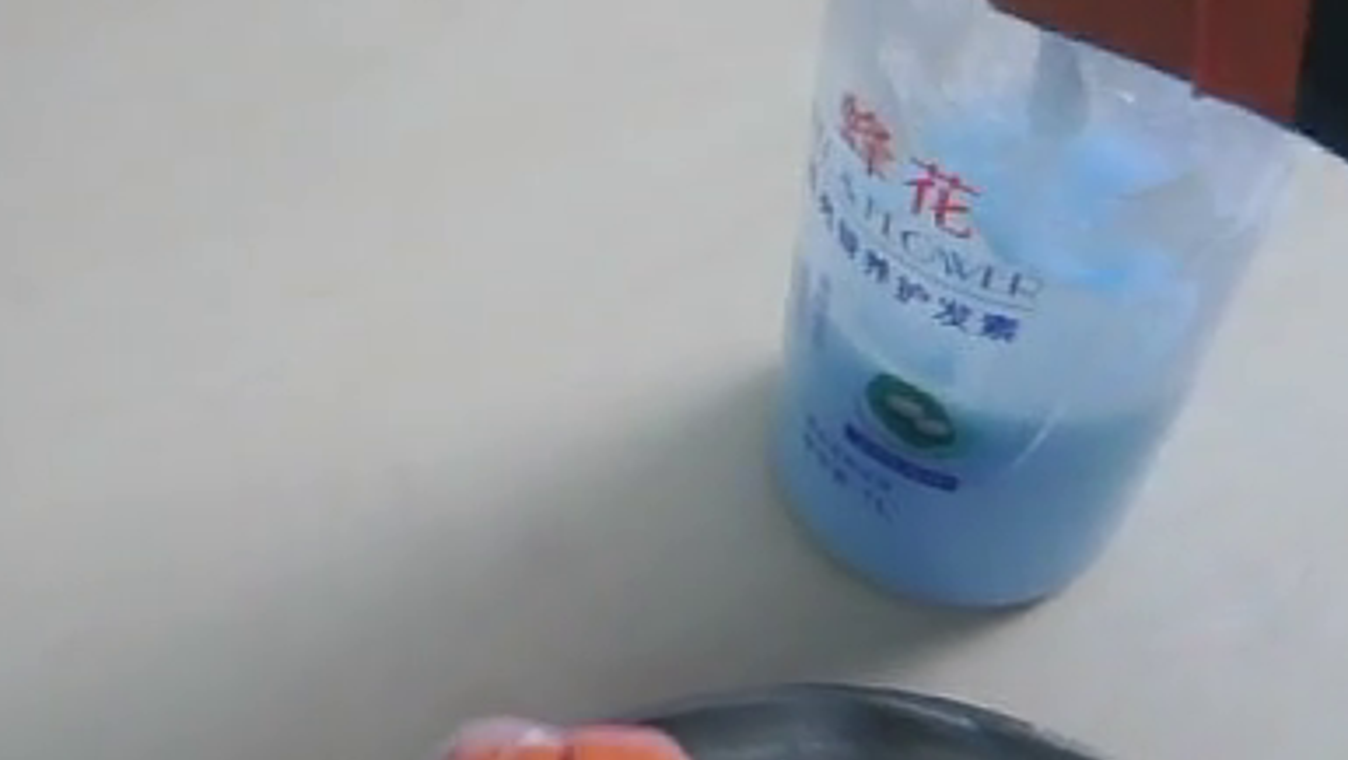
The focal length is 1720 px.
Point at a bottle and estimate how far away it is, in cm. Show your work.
Location: (1038, 215)
Endpoints: (816, 91), (1288, 150)
Size in pixels = √((1288 - 816)² + (150 - 91)²) = 476 px
Physical size ≈ 7.2 cm
Distance = focal length · physical size / size in pixels = 1720 · 7.2 / 476 = 26.0 cm
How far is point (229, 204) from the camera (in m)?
0.473
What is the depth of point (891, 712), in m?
0.371
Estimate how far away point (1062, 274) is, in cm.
27.7
